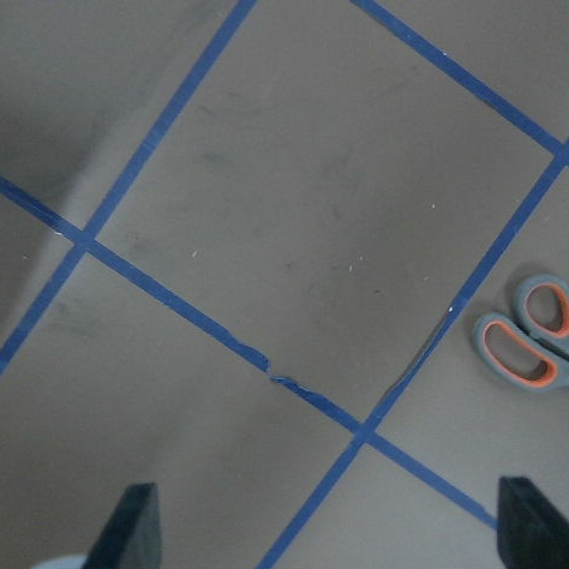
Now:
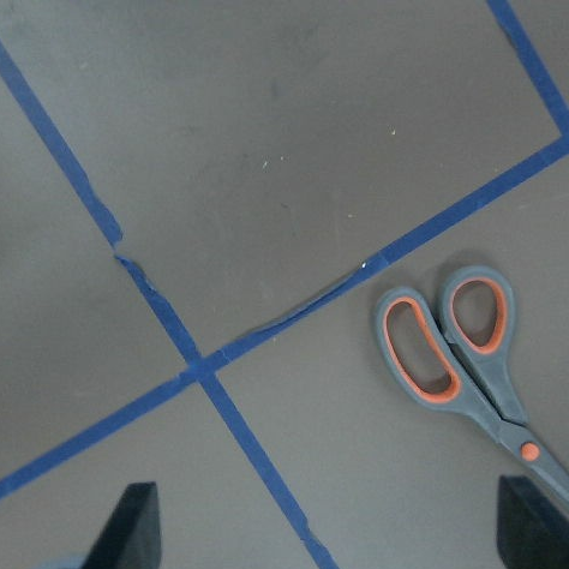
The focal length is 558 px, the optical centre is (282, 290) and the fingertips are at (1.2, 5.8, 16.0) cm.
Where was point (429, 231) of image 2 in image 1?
[486, 264]
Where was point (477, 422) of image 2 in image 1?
out of view
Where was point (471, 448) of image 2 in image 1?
out of view
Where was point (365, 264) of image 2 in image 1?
[451, 308]
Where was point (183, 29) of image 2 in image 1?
[254, 198]
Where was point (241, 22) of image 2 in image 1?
[293, 175]
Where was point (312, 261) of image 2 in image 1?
[412, 322]
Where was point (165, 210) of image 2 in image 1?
[292, 331]
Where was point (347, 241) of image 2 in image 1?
[432, 297]
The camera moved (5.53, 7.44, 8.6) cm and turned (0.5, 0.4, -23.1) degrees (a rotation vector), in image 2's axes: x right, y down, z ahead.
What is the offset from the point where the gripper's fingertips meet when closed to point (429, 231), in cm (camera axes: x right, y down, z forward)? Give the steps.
In image 1: (486, 264)
Lens distortion: small
With the camera's turn undone = (486, 264) rotated by (-0.5, -0.4, 23.1) degrees = (475, 350)
Disparity in y = 350 - 231 = 119 px
Pixels from centre = 350 - 290 = 60 px
Depth = (focal length * move down - pixels from centre * move ahead) / disparity = (558 * 7.44 - 60 * 8.6) / 119 = (4151.52 - 516) / 119 = 3635.52 / 119 = 30.6 cm
Right of the camera = (x - centre x) * depth / focal length = (429 - 282) * 30.6 / 558 = 8.1 cm
Down from the camera = (y - centre y) * depth / focal length = (231 - 290) * 30.6 / 558 = -3.2 cm
From the fingertips = (right, down, depth) - fingertips = (8.1, -3.2, 30.6) - (1.2, 5.8, 16.0) = (6.9, -9.0, 14.6) cm
Would closing now pinch that exact spot? no
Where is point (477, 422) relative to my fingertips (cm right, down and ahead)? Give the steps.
In image 1: out of view, so can't triangulate
Depth by eye ≈ 31.1 cm
Right of the camera = (x - centre x) * depth / focal length = (477 - 282) * 31.1 / 558 = 10.9 cm
Down from the camera = (y - centre y) * depth / focal length = (422 - 290) * 31.1 / 558 = 7.4 cm
From the fingertips = (right, down, depth) - fingertips = (10.9, 7.4, 31.1) - (1.2, 5.8, 16.0) = (9.7, 1.6, 15.1) cm
Would closing now pinch that exact spot? no
